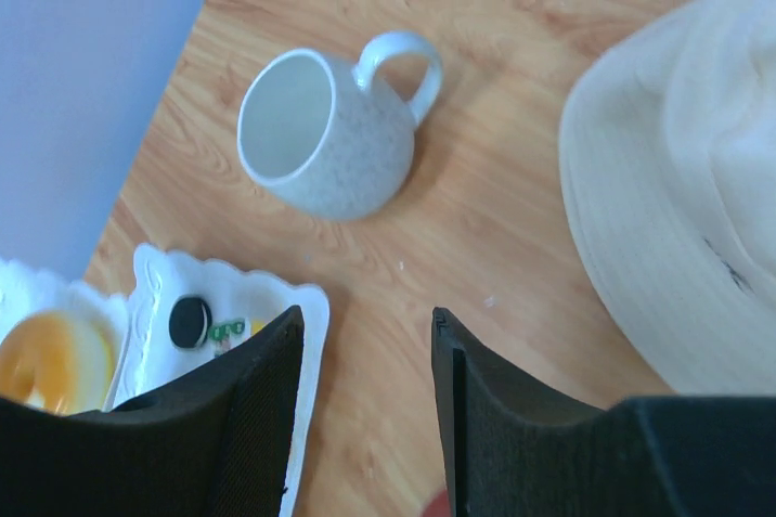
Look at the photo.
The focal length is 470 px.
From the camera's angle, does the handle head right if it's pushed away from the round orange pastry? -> Yes
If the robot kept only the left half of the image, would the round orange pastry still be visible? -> Yes
